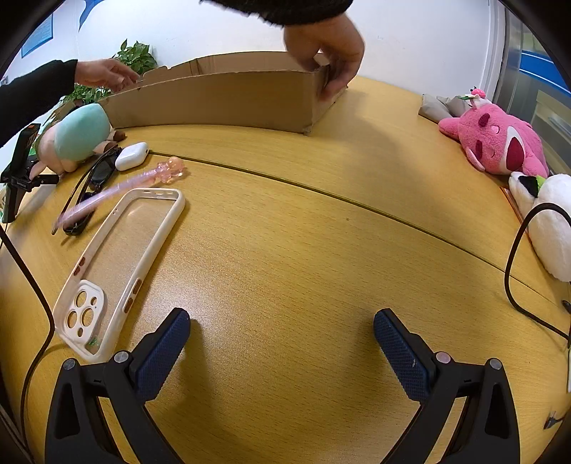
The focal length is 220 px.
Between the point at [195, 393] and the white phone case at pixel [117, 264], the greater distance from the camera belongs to the white phone case at pixel [117, 264].
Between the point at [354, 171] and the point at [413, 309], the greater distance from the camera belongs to the point at [354, 171].
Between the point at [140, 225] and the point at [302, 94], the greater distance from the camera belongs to the point at [302, 94].
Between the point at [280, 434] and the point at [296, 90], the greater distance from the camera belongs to the point at [296, 90].
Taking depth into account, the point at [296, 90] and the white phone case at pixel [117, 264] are 0.226 m apart.
